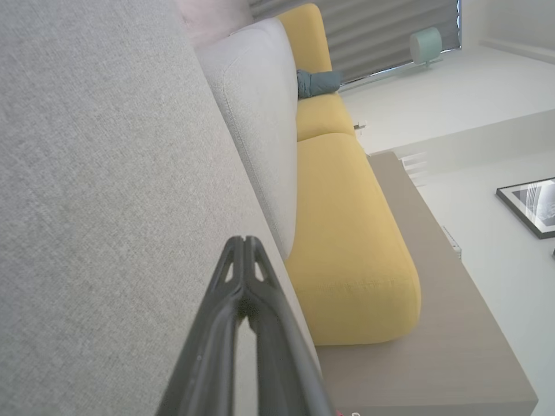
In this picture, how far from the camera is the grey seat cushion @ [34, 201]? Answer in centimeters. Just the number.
11.7

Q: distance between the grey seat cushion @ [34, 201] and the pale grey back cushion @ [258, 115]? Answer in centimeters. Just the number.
61.0

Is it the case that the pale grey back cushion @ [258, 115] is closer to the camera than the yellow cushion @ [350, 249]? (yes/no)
yes

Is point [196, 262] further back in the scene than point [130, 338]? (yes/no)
yes

